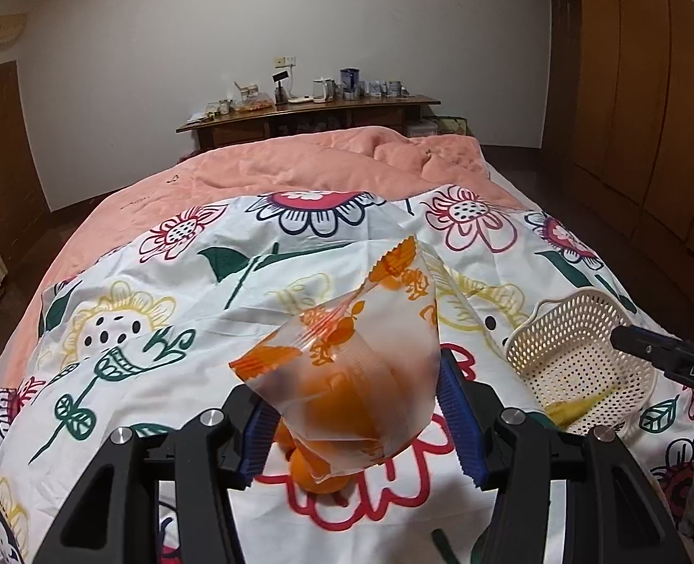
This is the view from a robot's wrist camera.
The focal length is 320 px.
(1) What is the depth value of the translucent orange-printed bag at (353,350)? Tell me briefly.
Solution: 9 cm or so.
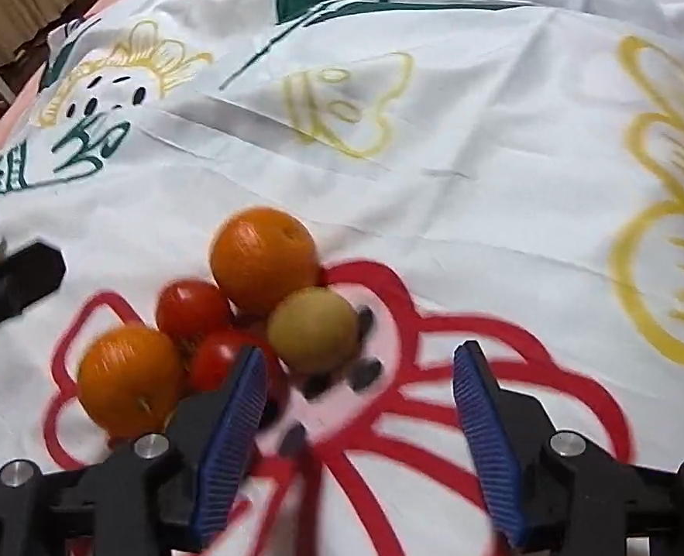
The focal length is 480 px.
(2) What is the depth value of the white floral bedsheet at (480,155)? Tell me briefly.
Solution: 17 cm or so.
